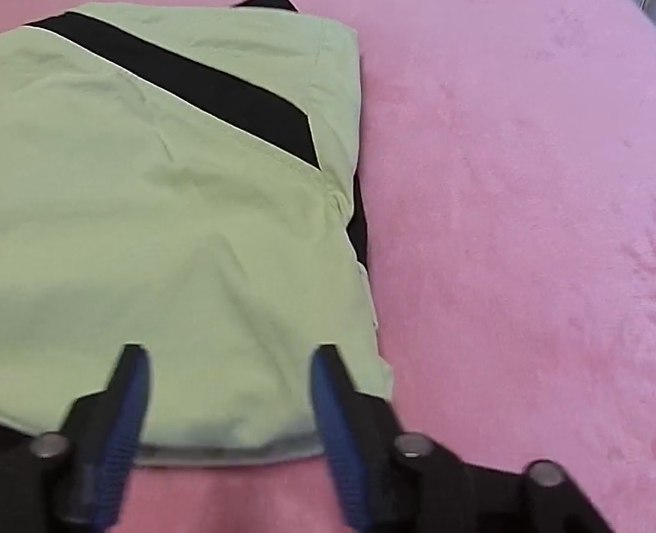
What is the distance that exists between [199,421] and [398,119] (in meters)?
0.194

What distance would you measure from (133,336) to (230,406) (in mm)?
52

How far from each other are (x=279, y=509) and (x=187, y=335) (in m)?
0.083

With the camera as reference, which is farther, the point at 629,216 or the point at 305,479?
the point at 629,216

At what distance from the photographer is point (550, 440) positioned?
0.178 metres

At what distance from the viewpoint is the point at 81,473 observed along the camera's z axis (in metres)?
0.068

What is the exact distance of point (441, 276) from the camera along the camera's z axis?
21.5cm

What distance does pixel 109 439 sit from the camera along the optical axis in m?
0.078

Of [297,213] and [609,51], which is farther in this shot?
[609,51]

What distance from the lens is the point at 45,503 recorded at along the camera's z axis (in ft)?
0.192

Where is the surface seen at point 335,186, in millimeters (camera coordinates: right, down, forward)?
(4, -36, 212)

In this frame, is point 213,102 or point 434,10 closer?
point 213,102

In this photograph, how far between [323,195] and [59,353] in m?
0.139

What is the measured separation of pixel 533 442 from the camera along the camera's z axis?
178mm

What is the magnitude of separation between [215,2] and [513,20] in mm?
246

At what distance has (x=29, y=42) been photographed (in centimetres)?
25.6

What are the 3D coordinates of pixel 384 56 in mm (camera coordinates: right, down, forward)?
(43, -138, 286)

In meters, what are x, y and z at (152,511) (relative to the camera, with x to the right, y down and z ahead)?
(-0.069, 0.106, 0.167)

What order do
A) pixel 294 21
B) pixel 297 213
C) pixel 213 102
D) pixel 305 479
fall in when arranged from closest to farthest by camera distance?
pixel 305 479
pixel 297 213
pixel 213 102
pixel 294 21

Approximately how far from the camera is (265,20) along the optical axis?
276 mm

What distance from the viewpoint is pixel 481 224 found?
0.737ft

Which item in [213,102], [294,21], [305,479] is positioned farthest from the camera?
[294,21]

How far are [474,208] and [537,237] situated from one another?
37 mm
